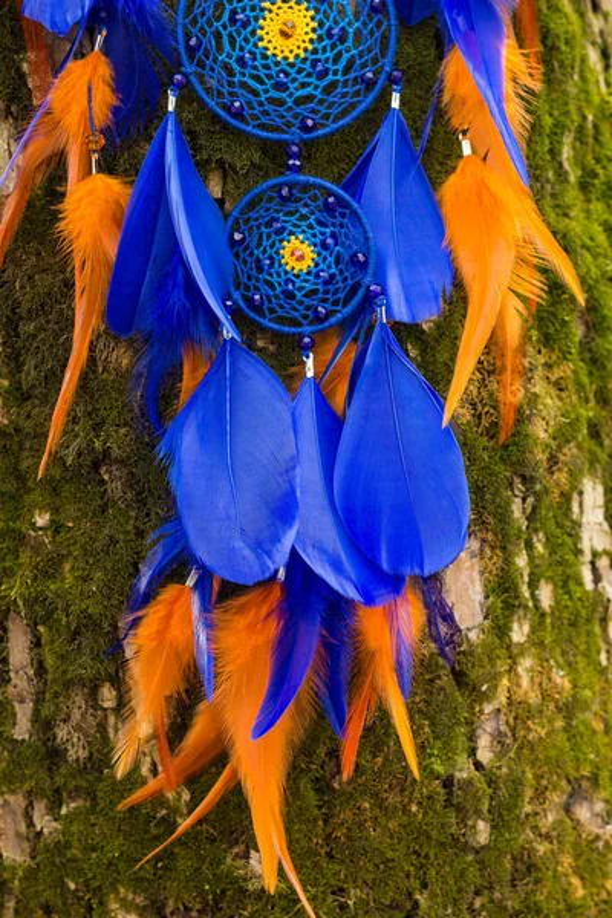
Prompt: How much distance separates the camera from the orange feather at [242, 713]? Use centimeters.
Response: I'd estimate 55.8 cm.

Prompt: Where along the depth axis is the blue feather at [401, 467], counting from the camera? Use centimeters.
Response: 54.5 cm or so.

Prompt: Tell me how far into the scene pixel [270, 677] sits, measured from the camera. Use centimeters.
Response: 55.1 cm, roughly.

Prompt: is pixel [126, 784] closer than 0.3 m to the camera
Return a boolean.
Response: False

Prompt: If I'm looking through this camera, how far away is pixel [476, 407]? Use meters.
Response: 0.600 m from the camera.

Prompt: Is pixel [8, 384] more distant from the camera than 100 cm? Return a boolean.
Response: False

